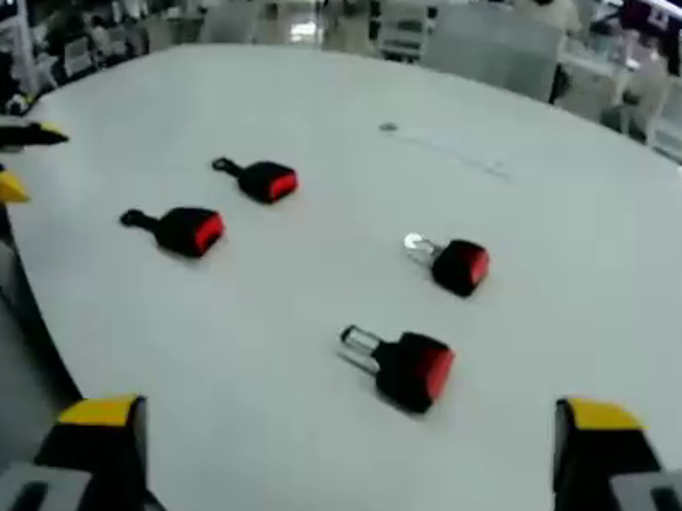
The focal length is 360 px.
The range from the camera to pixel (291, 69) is 38.9 inches.
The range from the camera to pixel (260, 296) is 12.6 inches.
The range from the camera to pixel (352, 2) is 180.8 inches.
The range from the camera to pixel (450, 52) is 40.2 inches.
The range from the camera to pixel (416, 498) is 7.6 inches.
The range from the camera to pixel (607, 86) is 82.3 inches.
